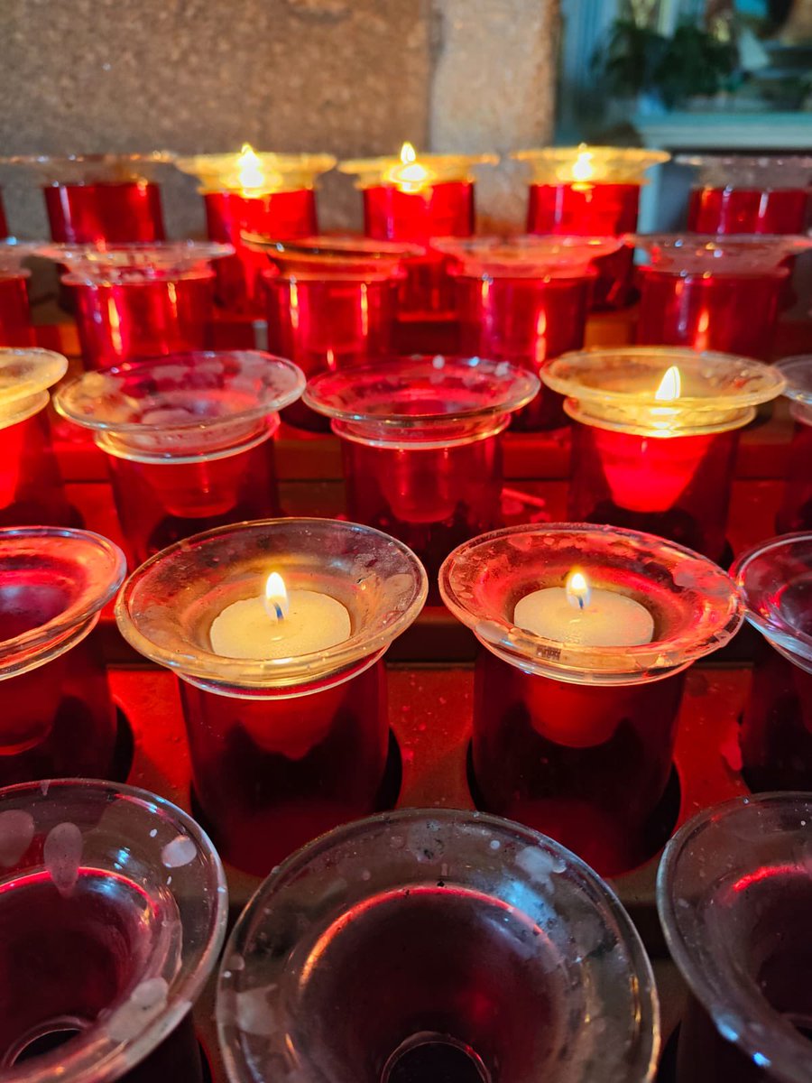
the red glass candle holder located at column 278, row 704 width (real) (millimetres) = 64
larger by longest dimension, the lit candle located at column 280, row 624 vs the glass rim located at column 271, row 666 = glass rim
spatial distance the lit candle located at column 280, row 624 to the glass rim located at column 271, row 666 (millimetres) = 35
